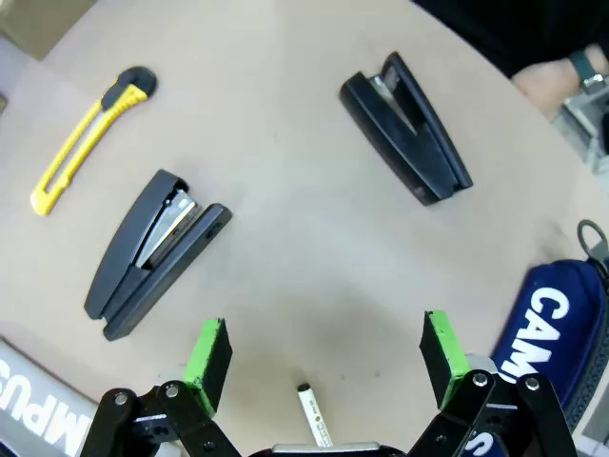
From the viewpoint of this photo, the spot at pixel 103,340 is twenty-two centimetres away.
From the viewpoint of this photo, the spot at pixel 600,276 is twenty centimetres away.
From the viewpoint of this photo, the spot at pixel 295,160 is twenty-five centimetres away.
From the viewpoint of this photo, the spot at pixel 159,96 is twenty-five centimetres away.
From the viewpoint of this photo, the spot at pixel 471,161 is twenty-seven centimetres away.
